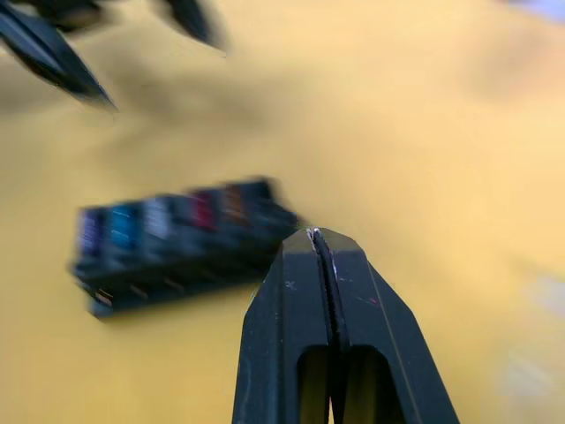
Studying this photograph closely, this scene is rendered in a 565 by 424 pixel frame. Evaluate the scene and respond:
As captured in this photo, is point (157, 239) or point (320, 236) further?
point (157, 239)

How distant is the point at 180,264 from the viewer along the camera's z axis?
0.150 meters

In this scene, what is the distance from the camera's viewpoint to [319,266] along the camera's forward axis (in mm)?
74

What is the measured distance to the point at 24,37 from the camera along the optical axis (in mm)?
165

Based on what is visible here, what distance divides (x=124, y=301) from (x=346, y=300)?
126mm

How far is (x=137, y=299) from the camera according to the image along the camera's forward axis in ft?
0.516

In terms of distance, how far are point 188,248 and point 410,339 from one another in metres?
0.109

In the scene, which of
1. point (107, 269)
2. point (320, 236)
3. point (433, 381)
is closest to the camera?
point (433, 381)

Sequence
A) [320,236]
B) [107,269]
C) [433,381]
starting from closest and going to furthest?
[433,381], [320,236], [107,269]

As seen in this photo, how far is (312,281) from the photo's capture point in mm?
69

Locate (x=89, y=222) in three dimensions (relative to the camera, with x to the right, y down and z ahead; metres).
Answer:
(-0.087, 0.006, 0.156)

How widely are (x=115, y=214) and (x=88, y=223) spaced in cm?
1.2

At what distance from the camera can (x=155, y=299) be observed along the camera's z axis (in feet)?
0.519

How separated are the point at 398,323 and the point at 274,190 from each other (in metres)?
0.116

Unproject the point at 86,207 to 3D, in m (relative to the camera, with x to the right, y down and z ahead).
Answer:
(-0.109, -0.001, 0.192)

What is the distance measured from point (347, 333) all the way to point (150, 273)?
11.3 centimetres

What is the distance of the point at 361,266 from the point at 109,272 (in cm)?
11.6

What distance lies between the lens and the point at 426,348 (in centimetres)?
6.0

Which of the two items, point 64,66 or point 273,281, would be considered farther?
point 64,66

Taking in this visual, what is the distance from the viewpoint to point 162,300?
0.524 ft

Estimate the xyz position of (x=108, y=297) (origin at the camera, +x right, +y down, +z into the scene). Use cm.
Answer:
(-7.7, 4.0, 15.3)

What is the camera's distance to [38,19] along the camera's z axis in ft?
0.562
